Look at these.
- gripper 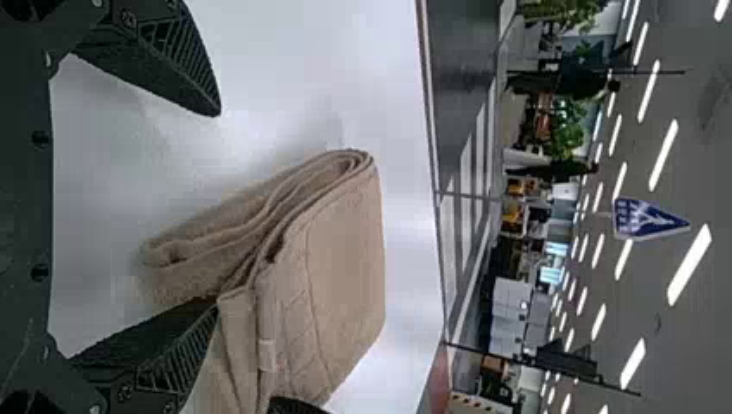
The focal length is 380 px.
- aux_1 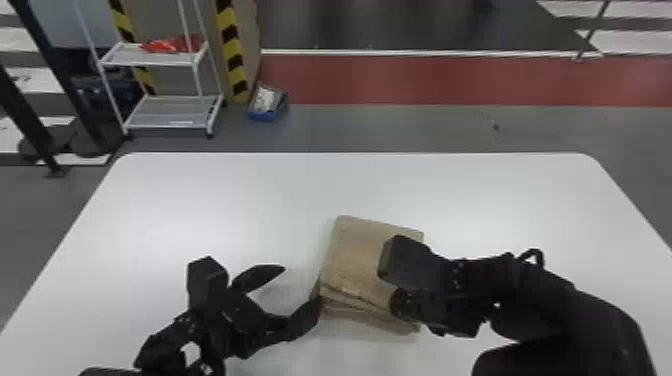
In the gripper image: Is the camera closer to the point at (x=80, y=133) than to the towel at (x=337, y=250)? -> yes
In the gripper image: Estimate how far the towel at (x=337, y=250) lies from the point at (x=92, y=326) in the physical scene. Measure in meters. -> 0.15 metres
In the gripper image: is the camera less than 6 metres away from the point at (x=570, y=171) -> no
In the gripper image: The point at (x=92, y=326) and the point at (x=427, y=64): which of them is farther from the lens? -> The point at (x=427, y=64) is the more distant one.
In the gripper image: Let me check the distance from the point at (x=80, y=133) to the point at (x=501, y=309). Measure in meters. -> I get 8.59 metres.
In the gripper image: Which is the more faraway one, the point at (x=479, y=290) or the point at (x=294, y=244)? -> The point at (x=479, y=290) sits farther back.
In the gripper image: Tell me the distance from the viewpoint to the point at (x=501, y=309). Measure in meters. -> The point at (x=501, y=309) sits about 7.89 metres away.
